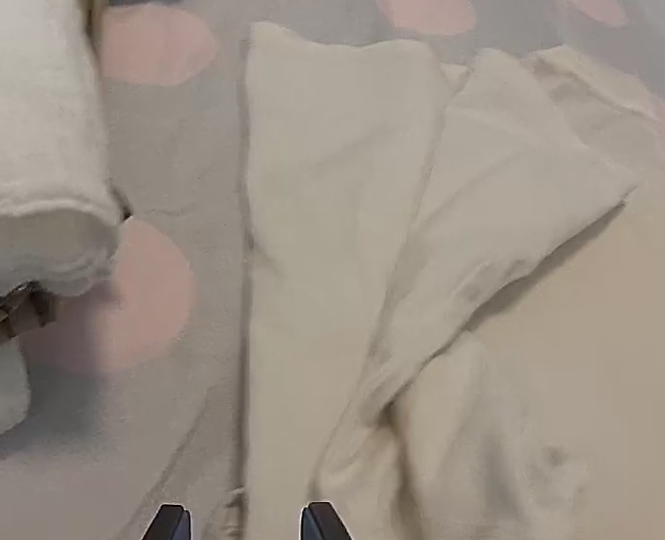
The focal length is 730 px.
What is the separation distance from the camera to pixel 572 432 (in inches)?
10.84

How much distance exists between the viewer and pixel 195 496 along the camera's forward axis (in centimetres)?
22.4

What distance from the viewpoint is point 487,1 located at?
1.500 feet

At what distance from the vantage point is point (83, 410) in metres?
0.229

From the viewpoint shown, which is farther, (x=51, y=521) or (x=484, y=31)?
(x=484, y=31)

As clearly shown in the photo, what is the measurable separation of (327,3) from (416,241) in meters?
0.175

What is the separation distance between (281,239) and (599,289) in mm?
147

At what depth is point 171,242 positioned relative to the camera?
277 mm

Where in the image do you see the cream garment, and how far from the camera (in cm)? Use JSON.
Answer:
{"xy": [451, 242], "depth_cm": 30.7}

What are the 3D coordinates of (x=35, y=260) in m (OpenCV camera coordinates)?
(-0.069, -0.003, 0.163)

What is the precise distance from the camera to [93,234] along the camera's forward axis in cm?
16.4

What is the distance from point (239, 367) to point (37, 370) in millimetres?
70

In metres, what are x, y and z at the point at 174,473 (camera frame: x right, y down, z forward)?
(-0.051, 0.065, 0.226)

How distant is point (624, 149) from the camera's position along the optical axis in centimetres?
40.2

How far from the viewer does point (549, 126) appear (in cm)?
38.6

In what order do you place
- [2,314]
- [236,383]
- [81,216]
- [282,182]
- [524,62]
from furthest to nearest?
[524,62]
[282,182]
[236,383]
[2,314]
[81,216]

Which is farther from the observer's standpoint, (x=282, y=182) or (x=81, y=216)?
(x=282, y=182)

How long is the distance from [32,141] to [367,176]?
0.600 ft
